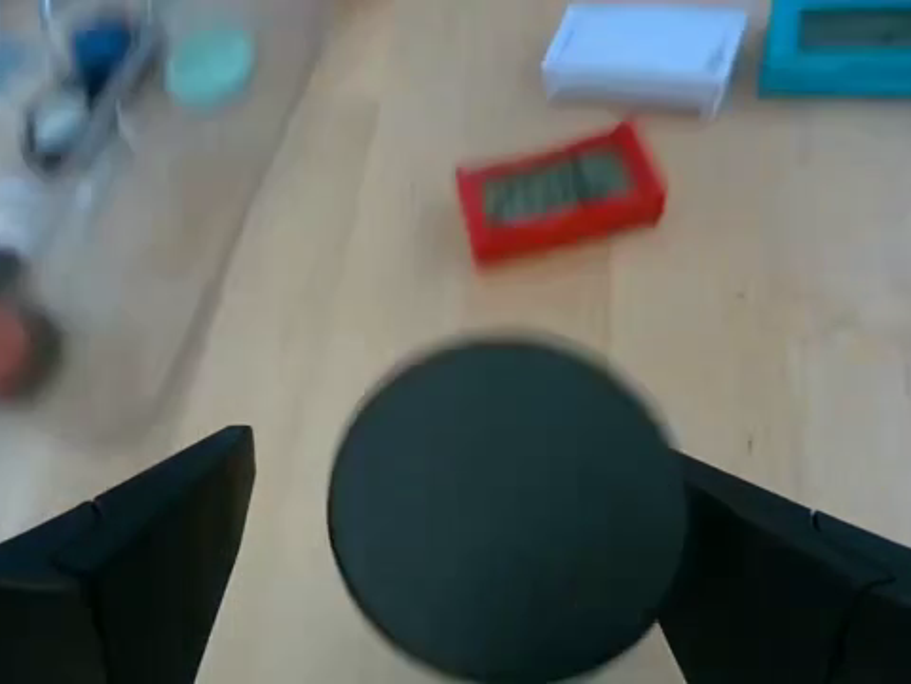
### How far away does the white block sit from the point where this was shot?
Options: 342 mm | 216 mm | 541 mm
216 mm

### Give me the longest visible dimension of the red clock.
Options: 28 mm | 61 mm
61 mm

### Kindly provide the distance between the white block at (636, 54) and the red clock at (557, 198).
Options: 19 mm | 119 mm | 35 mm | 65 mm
65 mm

